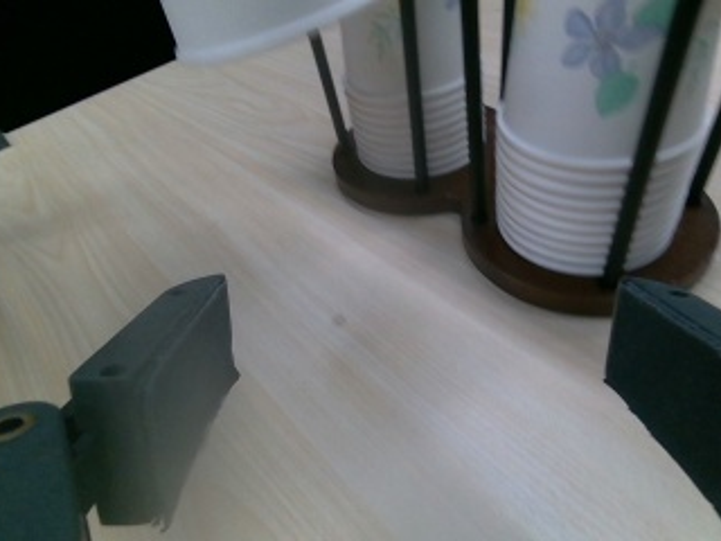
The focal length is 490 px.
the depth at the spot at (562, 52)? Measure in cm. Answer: 14.4 cm
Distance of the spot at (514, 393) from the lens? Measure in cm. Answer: 17.3 cm
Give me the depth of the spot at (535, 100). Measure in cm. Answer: 16.0 cm
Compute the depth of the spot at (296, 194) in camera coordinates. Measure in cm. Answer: 28.6 cm
